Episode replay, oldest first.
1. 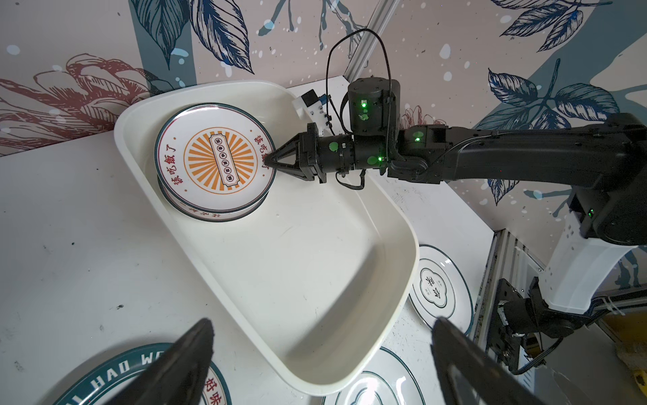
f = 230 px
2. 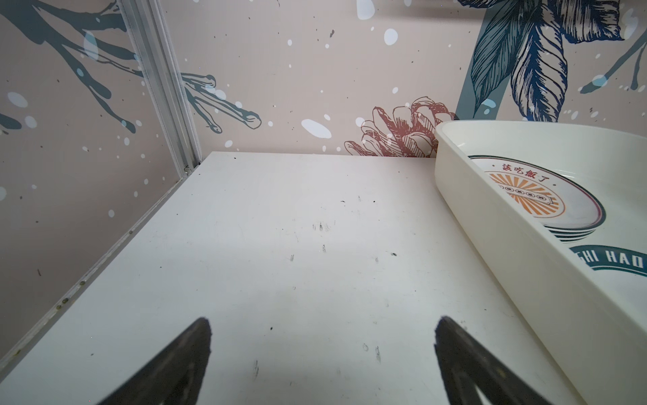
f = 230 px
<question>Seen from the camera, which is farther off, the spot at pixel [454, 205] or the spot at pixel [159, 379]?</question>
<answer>the spot at pixel [454, 205]</answer>
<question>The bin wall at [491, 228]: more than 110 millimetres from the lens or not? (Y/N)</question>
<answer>Y</answer>
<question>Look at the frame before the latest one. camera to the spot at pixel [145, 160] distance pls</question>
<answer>361 millimetres</answer>
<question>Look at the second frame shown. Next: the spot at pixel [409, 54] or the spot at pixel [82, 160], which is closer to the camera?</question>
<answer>the spot at pixel [82, 160]</answer>
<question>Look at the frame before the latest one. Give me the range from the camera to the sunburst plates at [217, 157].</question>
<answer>413 millimetres</answer>
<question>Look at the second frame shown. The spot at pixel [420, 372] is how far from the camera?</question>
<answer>178 millimetres</answer>
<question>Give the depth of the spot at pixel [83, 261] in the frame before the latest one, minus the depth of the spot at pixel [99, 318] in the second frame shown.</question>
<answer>86 millimetres</answer>
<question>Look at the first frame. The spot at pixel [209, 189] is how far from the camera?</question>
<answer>381 millimetres</answer>
